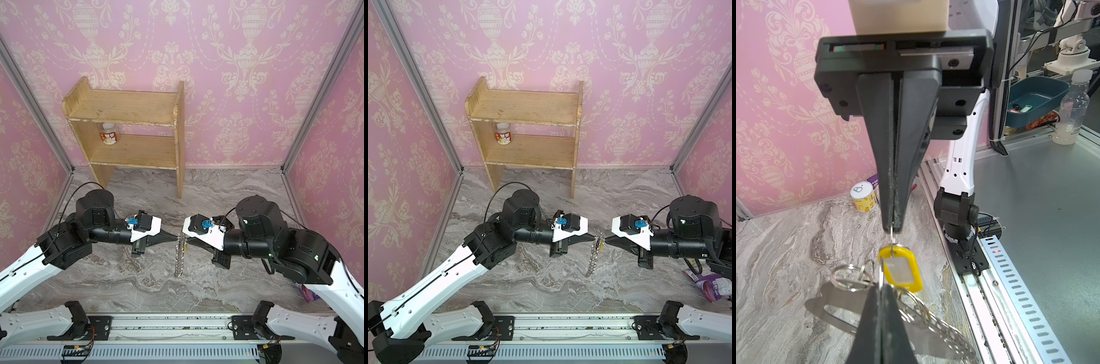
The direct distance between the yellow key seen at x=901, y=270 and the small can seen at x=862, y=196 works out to 20.6 inches.
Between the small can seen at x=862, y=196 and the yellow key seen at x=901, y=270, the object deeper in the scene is the small can.
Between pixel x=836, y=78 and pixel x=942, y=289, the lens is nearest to pixel x=836, y=78.
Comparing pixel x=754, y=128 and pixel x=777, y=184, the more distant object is pixel x=777, y=184.
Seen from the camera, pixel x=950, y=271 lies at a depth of 19.5 inches.
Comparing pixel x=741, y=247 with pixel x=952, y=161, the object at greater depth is pixel x=741, y=247.
